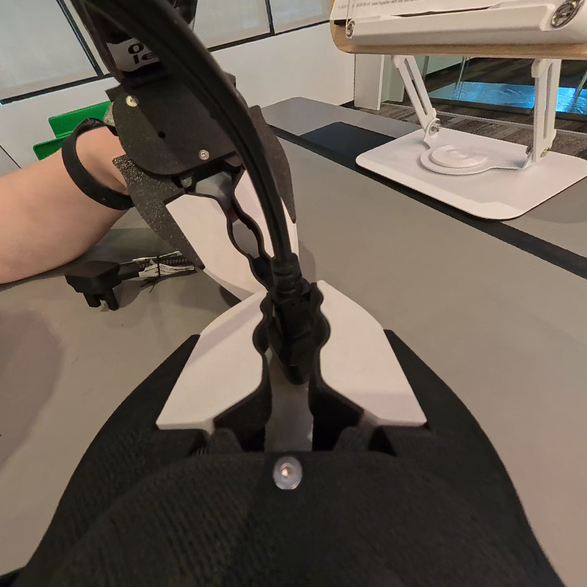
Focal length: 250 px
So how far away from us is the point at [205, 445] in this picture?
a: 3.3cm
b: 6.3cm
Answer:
b
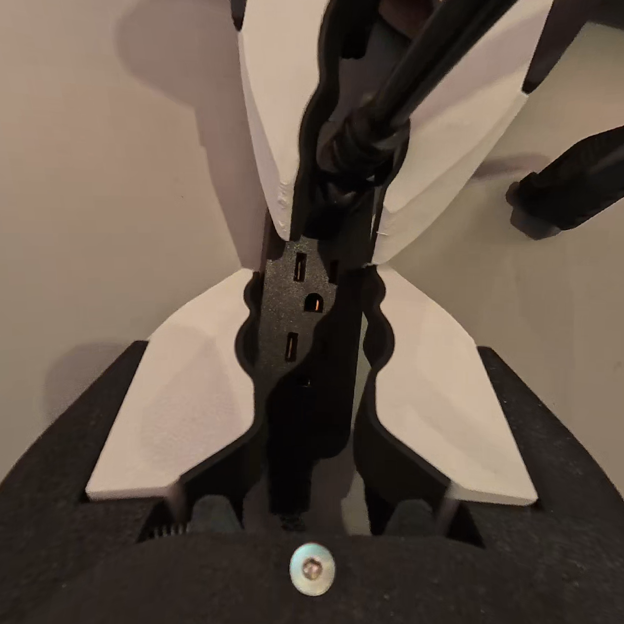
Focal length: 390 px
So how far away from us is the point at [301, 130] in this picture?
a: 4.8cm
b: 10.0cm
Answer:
b
